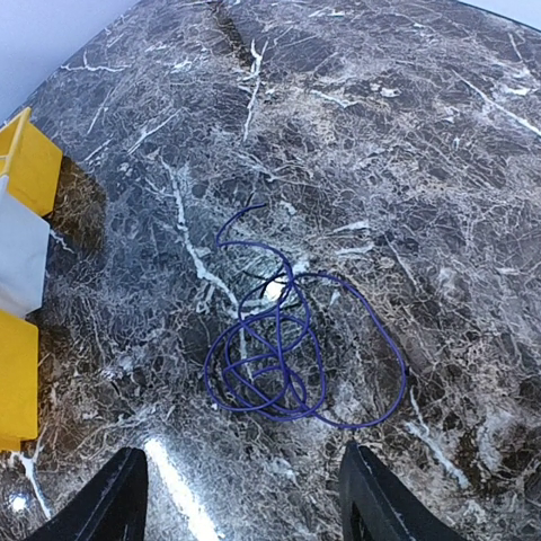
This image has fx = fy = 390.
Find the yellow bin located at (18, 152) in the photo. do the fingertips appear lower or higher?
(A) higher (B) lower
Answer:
B
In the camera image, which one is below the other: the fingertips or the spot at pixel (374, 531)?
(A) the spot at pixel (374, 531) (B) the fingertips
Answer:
A
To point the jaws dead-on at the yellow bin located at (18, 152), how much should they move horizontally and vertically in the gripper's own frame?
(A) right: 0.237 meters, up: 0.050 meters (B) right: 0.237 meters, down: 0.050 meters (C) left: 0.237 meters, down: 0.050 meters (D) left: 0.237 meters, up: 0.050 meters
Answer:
D
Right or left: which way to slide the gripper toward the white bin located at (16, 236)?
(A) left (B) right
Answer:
A
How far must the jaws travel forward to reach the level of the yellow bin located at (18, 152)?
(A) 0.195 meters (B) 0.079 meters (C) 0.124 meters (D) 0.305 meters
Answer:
D
